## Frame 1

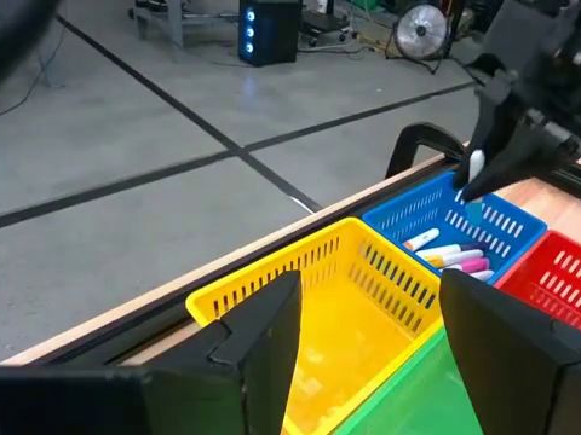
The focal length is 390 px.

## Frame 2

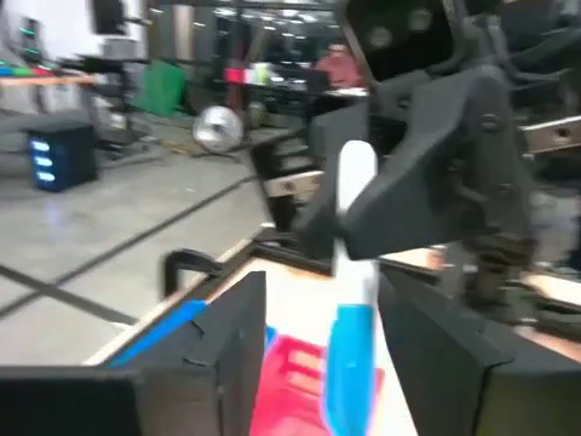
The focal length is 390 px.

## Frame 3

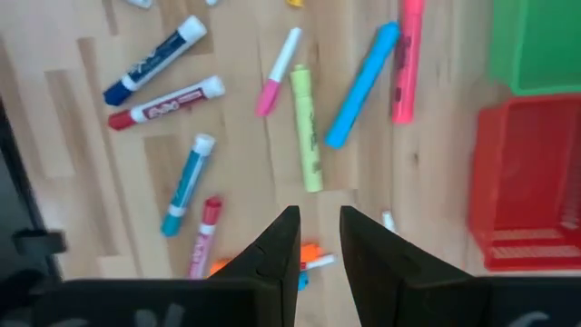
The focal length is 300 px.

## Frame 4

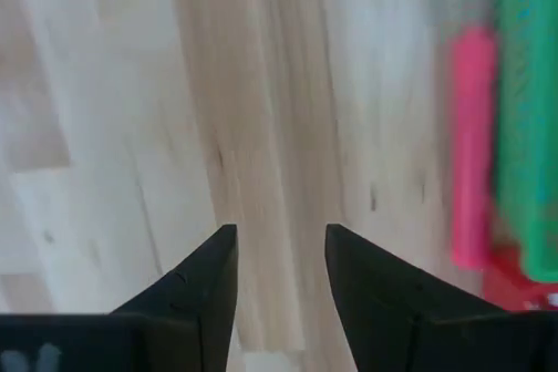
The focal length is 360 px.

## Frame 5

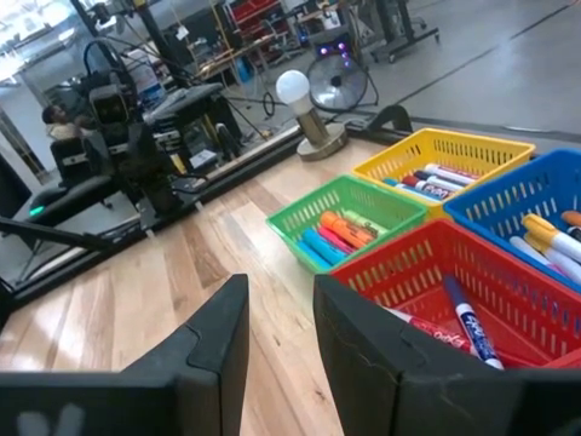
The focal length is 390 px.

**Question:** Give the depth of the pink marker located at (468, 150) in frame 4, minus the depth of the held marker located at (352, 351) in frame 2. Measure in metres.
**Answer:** 0.066 metres

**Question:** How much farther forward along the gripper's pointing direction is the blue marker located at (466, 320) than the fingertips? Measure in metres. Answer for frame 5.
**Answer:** 0.136 metres

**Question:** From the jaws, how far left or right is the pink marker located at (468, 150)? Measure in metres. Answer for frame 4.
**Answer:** right: 0.097 metres

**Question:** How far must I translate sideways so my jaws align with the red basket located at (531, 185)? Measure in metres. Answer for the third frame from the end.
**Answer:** right: 0.232 metres

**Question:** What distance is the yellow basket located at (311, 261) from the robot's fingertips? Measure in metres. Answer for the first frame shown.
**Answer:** 0.202 metres

